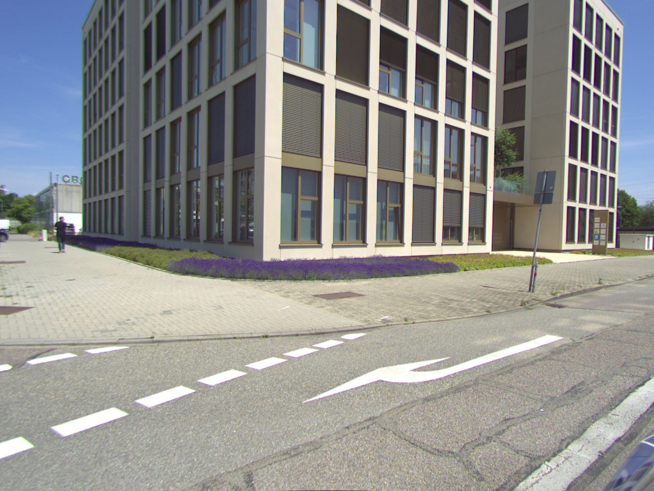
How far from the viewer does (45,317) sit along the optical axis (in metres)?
7.19

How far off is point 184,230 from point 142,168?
29.7 feet

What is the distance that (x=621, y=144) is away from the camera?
42.2 metres

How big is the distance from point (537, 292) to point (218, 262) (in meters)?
9.44

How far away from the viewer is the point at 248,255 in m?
16.3

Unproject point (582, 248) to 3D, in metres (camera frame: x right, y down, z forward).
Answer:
(21.11, 0.22, 33.50)

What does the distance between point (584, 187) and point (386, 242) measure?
26601 mm

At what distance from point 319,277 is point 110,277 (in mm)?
6113

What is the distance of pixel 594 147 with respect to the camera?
37.2 m

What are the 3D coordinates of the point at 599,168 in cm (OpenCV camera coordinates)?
(2590, -706, 3839)

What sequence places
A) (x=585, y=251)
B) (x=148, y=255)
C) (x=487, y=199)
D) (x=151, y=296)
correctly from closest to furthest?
(x=151, y=296) < (x=148, y=255) < (x=487, y=199) < (x=585, y=251)

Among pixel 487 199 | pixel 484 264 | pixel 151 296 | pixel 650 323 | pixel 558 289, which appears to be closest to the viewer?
pixel 650 323

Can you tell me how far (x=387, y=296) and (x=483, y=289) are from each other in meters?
3.64

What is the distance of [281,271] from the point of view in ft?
40.1

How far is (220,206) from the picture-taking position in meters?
18.8

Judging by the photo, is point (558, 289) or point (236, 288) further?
point (558, 289)

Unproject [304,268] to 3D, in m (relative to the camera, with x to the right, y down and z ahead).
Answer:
(-0.68, 0.69, 12.50)

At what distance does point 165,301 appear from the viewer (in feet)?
29.0

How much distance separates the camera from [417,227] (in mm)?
21433

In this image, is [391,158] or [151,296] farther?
[391,158]

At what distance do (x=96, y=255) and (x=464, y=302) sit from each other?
58.1 ft

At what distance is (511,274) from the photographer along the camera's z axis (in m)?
16.1

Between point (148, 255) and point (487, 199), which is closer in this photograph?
point (148, 255)
